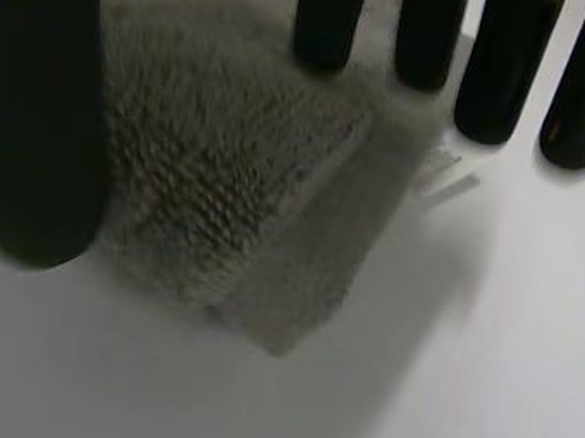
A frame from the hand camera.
**Question:** Which one is less deep in the scene, point (171, 389) or point (537, 418)?
**Answer:** Point (171, 389)

**Question:** Tell me the distance from the viewpoint to point (289, 380). (in cm)
**Answer:** 14.0 centimetres

**Question:** Guess how far point (76, 325) is from the lens. (in cm)
**Answer:** 12.6 centimetres

**Question:** Would you say point (444, 371) lies more than 20 centimetres from where the camera is? (Y/N)
**Answer:** N

